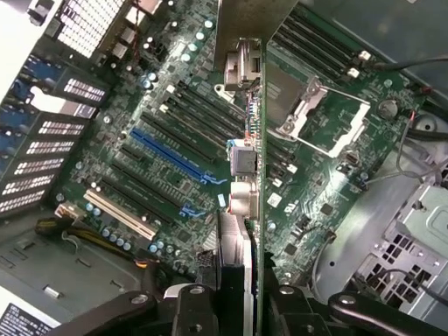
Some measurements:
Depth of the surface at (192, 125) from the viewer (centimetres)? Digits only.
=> 36.4
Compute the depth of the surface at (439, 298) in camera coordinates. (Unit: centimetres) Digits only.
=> 29.7
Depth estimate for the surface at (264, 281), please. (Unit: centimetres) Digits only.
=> 11.9
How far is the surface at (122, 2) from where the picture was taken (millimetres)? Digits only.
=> 318
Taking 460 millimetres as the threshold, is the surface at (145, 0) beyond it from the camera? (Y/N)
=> N
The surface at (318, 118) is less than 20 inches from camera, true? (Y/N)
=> Y
